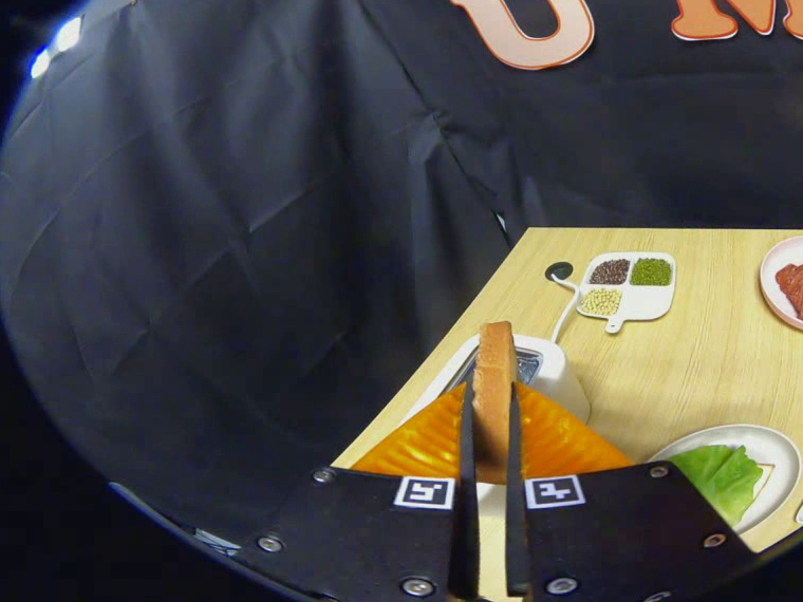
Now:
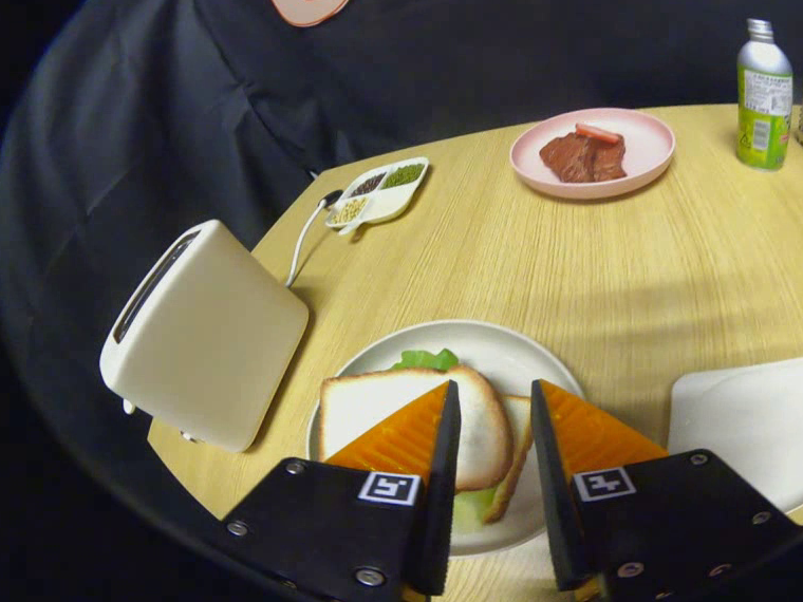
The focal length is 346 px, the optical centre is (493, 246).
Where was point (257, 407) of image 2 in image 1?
hidden
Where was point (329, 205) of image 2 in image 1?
[563, 281]
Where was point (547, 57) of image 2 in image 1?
[772, 162]
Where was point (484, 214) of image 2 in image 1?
[738, 331]
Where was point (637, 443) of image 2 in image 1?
on the gripper
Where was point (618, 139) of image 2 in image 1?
out of view
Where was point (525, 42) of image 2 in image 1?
[757, 145]
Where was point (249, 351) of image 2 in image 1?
hidden
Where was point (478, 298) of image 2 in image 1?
[740, 408]
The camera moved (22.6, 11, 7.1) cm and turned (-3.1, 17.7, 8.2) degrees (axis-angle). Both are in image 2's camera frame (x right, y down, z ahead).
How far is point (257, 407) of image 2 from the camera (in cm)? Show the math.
In image 1: hidden, so can't triangulate
Depth by eye ≈ 23.0 cm
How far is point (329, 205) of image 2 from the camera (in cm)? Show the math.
In image 1: (563, 281)
Lens distortion: too large to triangulate
Depth by eye ≈ 54.8 cm
